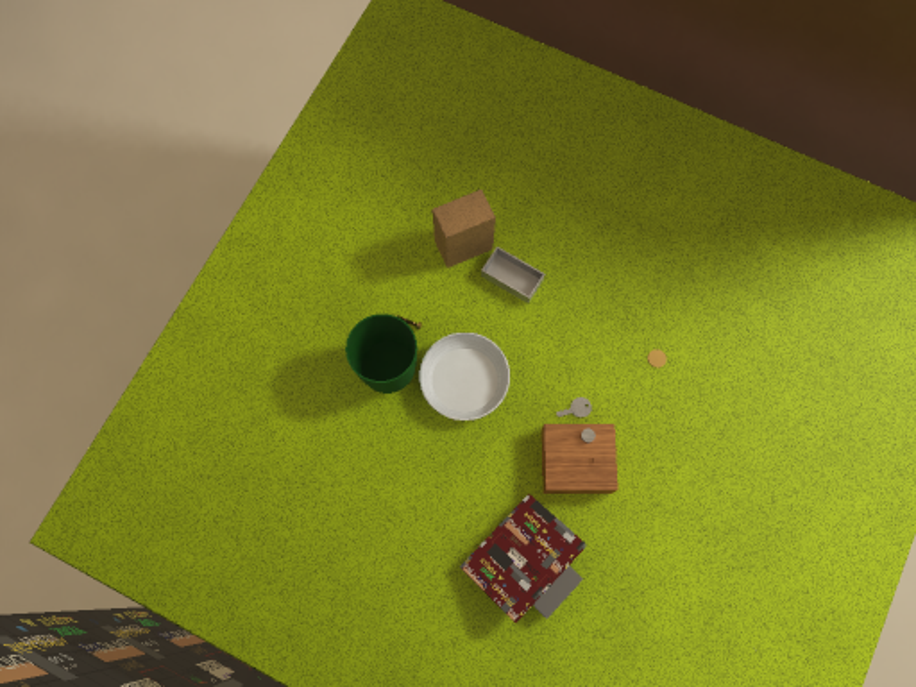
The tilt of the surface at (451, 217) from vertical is 90°.
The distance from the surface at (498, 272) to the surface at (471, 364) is 121 mm.
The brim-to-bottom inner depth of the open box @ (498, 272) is 19 mm.
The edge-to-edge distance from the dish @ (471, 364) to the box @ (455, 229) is 91 mm.
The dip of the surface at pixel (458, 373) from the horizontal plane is 0°.
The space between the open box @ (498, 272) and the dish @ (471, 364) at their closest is 70 mm.
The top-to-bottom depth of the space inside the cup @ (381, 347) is 79 mm.
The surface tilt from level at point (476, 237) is 90°.
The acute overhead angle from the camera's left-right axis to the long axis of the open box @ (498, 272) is 32°.
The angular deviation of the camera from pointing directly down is 16°.
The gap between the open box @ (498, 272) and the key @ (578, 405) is 130 mm.
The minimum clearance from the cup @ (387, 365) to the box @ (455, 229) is 104 mm.
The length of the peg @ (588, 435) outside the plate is 7 mm.
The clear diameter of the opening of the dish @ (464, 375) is 101 mm.
